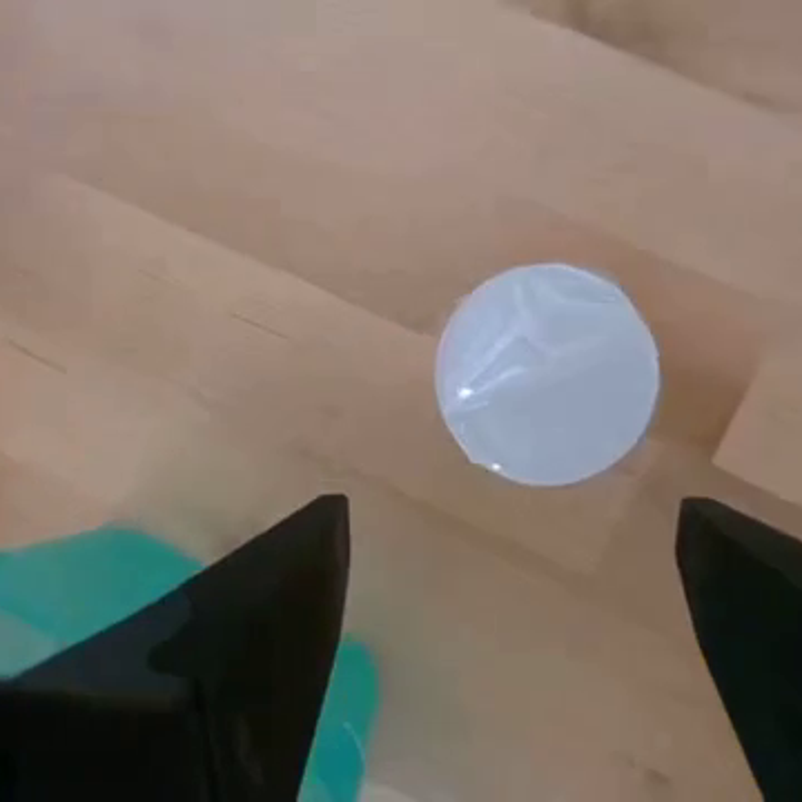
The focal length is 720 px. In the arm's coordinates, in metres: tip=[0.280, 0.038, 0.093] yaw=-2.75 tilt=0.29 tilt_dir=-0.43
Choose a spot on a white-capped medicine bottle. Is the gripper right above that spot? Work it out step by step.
White-capped medicine bottle: at (546, 373)
Spot straight below the gripper: (546, 461)
Offset right in the picture ≈ -0.001 m
Offset up in the picture ≈ 0.018 m
Picture right, in the arm's axes = (cos(yaw), sin(yaw)) = (cos(-2.75), sin(-2.75)) = (-0.924, -0.382)
Picture up, in the arm's axes = (-sin(yaw), cos(yaw)) = (0.382, -0.924)
Move = offset right × picture right + offset up × picture up = -0.001 × (-0.924, -0.382) + 0.018 × (0.382, -0.924) = (0.008, -0.016) m
Target = tip + move = (0.280, 0.038) + (0.008, -0.016) = (0.288, 0.022) m
Distance to move = √(0.008² + (-0.016)²) = 0.018 m
Lined up (within 0.02 m)? 0.018 < 0.02, so yes
